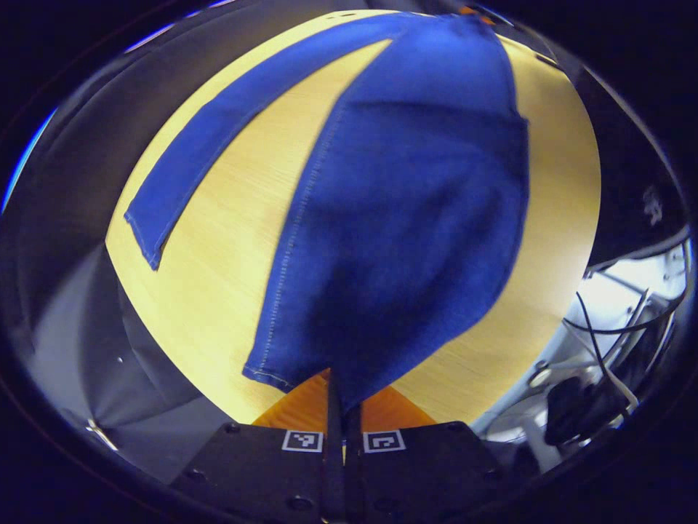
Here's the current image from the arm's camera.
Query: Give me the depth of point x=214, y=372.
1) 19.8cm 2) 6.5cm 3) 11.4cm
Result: 1) 19.8cm
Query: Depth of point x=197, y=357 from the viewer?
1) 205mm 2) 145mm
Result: 1) 205mm
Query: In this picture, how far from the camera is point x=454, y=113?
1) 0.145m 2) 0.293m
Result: 1) 0.145m
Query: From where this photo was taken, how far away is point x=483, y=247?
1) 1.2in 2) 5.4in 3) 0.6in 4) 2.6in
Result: 2) 5.4in
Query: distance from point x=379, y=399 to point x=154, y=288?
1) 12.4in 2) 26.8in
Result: 1) 12.4in
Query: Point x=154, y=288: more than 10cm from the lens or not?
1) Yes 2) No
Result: 1) Yes
